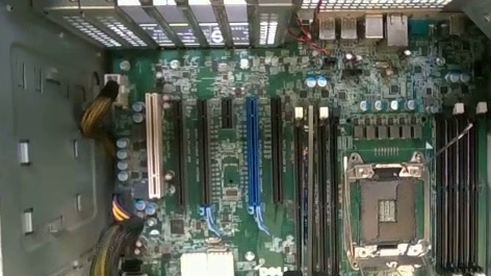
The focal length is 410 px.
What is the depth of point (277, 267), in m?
0.357
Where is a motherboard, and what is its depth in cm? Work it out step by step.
Position in the image: (332, 157)
Edges: (115, 180), (484, 174)
Apparent size = √((484 − 115)² + (180 − 174)²) = 369 px
Physical size ≈ 32.1 cm
Depth = focal length × physical size ÷ apparent size = 410 × 32.1 ÷ 369 = 35.7 cm
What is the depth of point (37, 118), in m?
0.238
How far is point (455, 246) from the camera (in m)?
0.361
